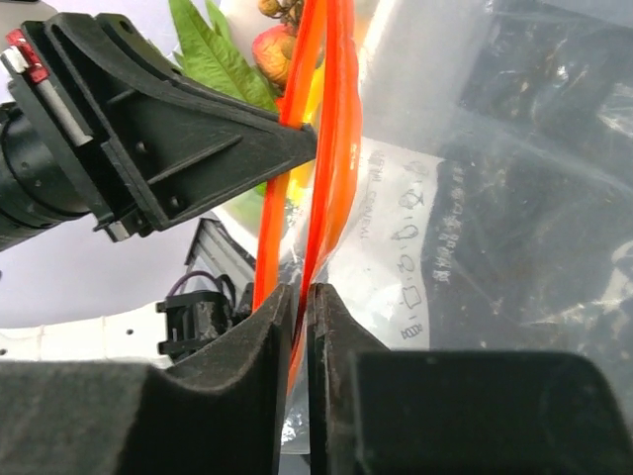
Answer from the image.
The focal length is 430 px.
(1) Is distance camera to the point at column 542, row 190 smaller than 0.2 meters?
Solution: No.
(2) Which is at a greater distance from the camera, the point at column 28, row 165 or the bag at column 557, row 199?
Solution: bag at column 557, row 199
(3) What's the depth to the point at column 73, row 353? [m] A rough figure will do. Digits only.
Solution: 0.43
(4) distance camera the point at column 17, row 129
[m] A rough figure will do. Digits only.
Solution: 0.21
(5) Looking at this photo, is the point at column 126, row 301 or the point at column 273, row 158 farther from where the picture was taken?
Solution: point at column 126, row 301
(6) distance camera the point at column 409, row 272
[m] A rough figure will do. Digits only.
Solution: 0.35
